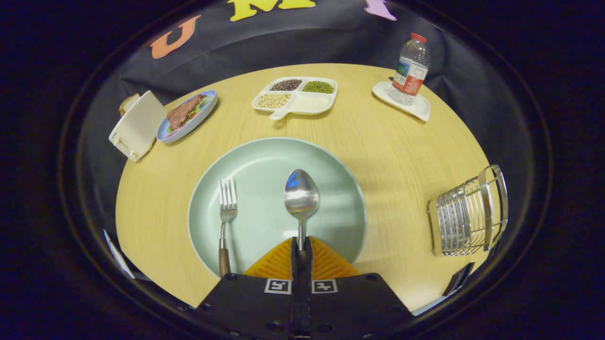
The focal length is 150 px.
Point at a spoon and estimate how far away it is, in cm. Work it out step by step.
Pixel: (301, 196)
Edge pixels: (287, 210), (319, 199)
Span in the image = sqrt((319 - 287)^2 + (210 - 199)^2) = 34 px
Actual span ≈ 3.7 cm
Depth = focal length * actual span / span in the image = 150 * 3.7 / 34 = 16.3 cm
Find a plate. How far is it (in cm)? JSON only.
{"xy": [264, 156], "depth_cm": 20.1}
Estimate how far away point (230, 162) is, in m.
0.189
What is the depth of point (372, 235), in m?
0.149
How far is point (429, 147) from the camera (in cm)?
20.8
